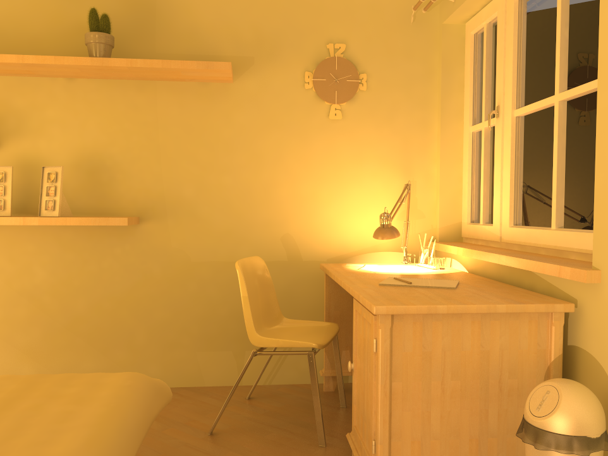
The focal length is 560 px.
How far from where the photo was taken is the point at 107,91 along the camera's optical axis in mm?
3120

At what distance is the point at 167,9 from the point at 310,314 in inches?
74.9

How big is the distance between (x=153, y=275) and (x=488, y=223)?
1.86 metres

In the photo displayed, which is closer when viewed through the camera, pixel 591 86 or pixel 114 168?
pixel 591 86

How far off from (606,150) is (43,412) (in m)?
1.87

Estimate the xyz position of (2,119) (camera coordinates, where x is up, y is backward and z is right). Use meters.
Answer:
(0.59, -3.07, -1.64)

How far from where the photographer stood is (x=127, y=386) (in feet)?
6.18

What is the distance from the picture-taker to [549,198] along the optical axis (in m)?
2.34

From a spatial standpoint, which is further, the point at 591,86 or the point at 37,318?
the point at 37,318

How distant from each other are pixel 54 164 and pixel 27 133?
8.6 inches

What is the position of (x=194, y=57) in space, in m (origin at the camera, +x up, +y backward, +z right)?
(0.95, -3.16, -0.61)

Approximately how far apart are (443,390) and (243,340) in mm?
1616

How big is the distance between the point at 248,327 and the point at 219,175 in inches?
40.4

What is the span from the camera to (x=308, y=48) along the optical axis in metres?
3.22

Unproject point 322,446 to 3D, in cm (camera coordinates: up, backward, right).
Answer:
(-94, -241, 8)

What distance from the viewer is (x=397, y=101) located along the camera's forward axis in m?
3.27

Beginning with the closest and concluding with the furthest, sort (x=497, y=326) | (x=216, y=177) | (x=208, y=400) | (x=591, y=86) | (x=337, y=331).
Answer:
(x=497, y=326)
(x=591, y=86)
(x=337, y=331)
(x=208, y=400)
(x=216, y=177)

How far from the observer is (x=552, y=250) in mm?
2304

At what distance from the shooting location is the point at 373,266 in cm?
299

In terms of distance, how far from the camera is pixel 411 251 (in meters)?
3.31

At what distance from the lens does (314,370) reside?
2407mm

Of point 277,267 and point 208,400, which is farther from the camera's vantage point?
point 277,267

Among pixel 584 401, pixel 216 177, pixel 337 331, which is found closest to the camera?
pixel 584 401
